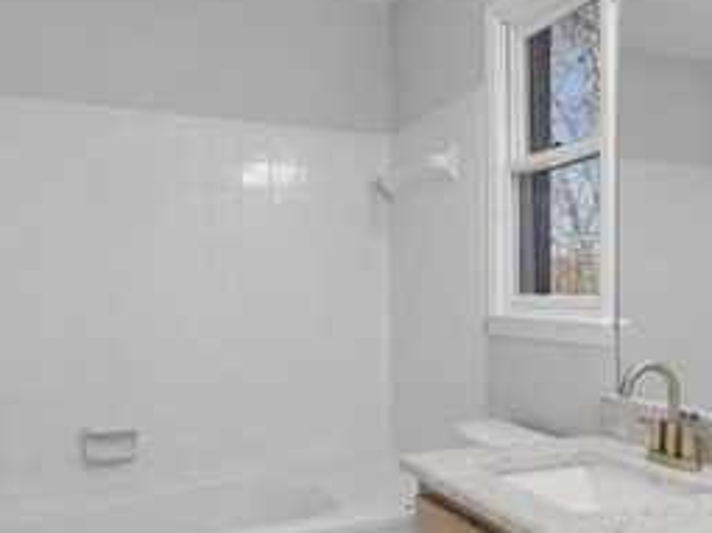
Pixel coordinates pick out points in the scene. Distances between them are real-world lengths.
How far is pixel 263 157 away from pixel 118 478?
1343mm

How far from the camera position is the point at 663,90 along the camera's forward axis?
1822mm

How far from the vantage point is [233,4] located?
3.47 meters

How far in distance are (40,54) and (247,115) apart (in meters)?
0.73

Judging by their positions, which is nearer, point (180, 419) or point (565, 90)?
point (565, 90)

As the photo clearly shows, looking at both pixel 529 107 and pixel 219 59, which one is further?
pixel 219 59

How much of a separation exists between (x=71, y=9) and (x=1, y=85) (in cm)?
37

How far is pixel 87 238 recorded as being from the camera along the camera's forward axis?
3.27 meters

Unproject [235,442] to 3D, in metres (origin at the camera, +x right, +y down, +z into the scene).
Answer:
(-0.44, 0.70, 3.39)

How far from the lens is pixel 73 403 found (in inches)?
127

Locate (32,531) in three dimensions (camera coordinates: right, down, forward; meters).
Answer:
(-1.06, 0.91, 3.09)

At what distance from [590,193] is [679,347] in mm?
585

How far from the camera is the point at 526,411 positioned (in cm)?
244

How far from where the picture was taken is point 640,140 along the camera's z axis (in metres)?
1.89

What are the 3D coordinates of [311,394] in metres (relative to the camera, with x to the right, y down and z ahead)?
(-0.16, 0.54, 3.50)

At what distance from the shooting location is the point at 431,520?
5.46 ft

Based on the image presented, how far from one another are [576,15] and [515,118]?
0.42 meters

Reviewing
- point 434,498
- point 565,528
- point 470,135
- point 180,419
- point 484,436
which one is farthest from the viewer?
point 180,419

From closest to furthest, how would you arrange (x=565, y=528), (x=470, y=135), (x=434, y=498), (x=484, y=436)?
1. (x=565, y=528)
2. (x=434, y=498)
3. (x=484, y=436)
4. (x=470, y=135)

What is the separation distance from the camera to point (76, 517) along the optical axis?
315cm

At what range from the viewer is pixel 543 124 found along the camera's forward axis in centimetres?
251

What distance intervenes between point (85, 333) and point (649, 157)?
2.21 metres

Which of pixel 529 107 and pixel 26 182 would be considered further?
pixel 26 182
